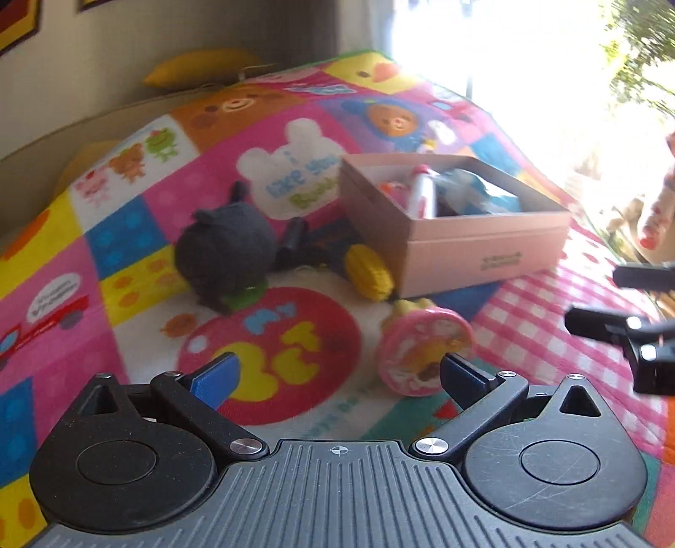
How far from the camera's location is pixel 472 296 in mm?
255

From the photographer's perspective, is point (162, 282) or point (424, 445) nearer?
point (424, 445)

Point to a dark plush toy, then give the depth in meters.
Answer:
[223,257], 0.222 meters

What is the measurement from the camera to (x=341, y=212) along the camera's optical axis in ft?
1.263

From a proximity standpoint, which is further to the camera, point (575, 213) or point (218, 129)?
point (575, 213)

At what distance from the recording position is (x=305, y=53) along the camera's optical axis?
2.511 feet

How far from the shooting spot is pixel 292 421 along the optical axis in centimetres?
16.4

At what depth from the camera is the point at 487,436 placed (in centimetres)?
6.1

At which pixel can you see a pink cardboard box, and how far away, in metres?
(485, 248), 0.242 metres

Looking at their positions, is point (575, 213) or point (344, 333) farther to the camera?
point (575, 213)

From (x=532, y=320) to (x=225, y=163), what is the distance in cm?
39.8

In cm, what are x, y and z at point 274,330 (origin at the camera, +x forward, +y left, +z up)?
(22.5, 4.7, -3.7)

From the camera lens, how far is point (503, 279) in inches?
10.68

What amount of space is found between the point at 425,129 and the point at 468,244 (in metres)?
0.326

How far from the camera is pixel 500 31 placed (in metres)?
1.502

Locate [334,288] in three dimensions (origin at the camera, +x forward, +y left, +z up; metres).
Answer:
(0.266, 0.004, -0.008)

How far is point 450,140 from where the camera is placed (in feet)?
1.579

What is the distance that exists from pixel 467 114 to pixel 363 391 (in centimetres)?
57.2

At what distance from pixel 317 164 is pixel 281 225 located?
0.370 feet
